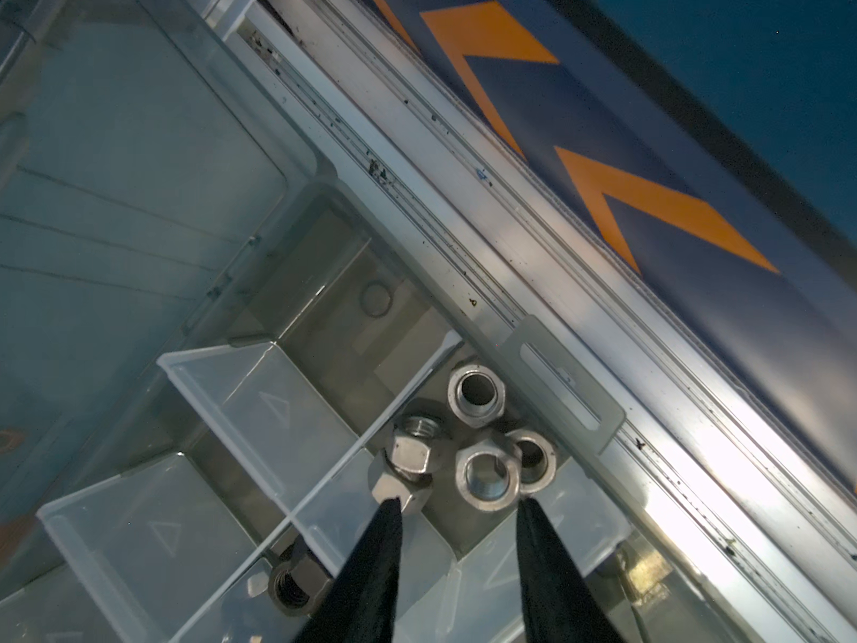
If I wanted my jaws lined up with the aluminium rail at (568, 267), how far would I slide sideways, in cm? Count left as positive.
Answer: -6.3
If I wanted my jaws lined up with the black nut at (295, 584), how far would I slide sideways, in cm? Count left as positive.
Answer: 7.0
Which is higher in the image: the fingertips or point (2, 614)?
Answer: the fingertips
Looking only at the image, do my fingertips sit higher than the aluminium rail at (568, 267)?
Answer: no
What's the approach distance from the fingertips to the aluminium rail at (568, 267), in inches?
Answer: 5.0
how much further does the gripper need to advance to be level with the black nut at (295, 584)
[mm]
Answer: 29
